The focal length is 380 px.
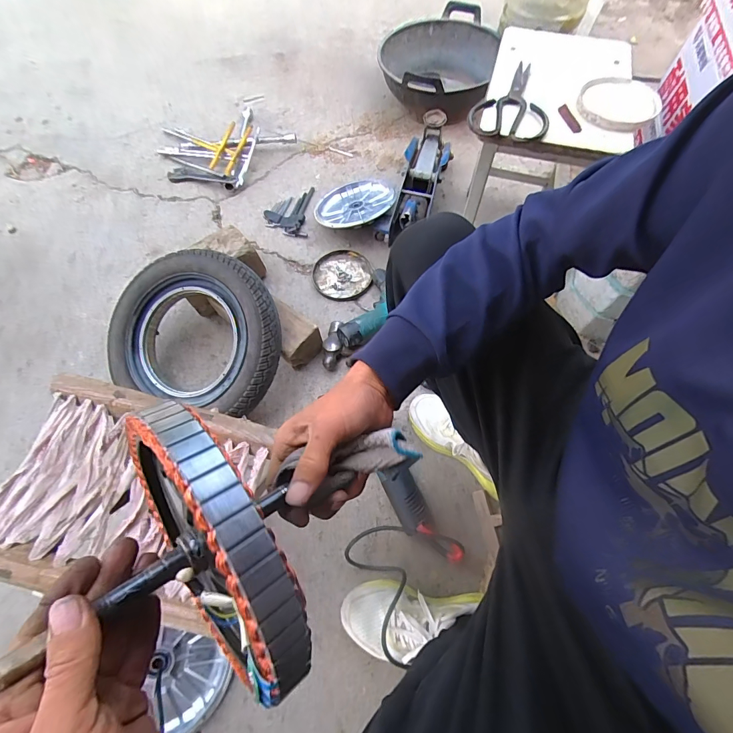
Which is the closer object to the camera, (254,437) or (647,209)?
(647,209)

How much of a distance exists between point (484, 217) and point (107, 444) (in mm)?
964

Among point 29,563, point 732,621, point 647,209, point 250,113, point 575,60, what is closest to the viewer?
point 732,621

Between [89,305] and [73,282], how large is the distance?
0.322 feet

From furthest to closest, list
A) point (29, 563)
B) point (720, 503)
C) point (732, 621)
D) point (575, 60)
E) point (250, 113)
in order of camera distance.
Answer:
point (250, 113) → point (575, 60) → point (29, 563) → point (720, 503) → point (732, 621)

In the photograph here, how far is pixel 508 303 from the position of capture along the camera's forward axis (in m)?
0.364

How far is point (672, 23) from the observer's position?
1.386m

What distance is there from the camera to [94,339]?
2.824 ft

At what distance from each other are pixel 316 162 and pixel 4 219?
0.862 m

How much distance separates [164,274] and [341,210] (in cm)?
46.4

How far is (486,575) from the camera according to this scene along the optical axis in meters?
0.653

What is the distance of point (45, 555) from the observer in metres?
0.408

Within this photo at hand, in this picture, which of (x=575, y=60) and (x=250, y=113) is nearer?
(x=575, y=60)

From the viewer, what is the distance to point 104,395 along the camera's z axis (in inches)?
18.54

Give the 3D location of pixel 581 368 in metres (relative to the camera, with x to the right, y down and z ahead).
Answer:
(0.249, 0.003, 0.439)

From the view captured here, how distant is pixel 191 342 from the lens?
855 millimetres

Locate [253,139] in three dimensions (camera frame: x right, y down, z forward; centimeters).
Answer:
(-31.9, -64.0, 106.8)

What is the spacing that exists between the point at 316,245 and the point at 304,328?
1.005 feet

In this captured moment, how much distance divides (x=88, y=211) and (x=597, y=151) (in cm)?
120.2

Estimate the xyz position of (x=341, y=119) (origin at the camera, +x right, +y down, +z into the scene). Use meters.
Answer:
(-0.078, -0.773, 1.185)

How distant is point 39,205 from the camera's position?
41.08 inches

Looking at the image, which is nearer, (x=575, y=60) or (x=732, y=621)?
(x=732, y=621)

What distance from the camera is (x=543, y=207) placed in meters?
0.335
